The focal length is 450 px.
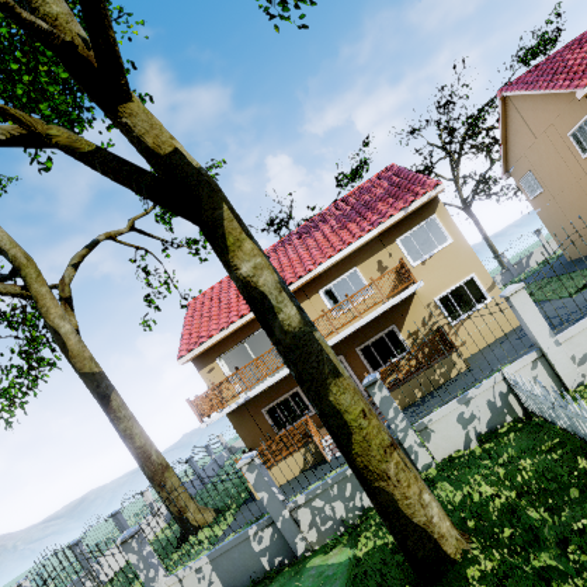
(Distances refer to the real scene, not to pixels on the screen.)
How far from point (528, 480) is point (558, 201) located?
23262 mm

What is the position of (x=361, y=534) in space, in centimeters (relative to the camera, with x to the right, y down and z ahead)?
(129, 450, 790)

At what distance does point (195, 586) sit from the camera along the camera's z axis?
953 centimetres

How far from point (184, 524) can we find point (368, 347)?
1064 centimetres

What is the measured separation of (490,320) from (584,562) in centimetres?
1556

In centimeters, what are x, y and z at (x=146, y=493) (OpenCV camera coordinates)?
(-849, 1184, 2633)

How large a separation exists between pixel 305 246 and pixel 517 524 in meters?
17.7

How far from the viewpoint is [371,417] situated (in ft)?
18.9

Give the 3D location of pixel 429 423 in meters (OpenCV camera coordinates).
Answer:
(2.83, 2.70, 8.87)

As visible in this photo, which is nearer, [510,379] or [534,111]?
[510,379]

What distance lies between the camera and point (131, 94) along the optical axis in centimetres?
693

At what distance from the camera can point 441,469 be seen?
8256 mm

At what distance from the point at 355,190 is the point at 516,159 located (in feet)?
34.5

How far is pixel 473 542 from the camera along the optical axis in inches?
215

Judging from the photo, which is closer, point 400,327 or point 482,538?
point 482,538

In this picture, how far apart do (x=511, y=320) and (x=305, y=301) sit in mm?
8867

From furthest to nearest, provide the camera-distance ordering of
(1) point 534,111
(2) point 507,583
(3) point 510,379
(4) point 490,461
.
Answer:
(1) point 534,111
(3) point 510,379
(4) point 490,461
(2) point 507,583

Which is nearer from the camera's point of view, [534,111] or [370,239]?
[370,239]

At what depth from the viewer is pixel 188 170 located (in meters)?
6.56

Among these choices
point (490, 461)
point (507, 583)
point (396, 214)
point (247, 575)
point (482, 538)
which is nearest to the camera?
point (507, 583)

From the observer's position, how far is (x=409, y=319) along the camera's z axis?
62.2 feet

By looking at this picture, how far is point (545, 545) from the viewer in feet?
14.5

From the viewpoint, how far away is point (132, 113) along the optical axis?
22.2 feet
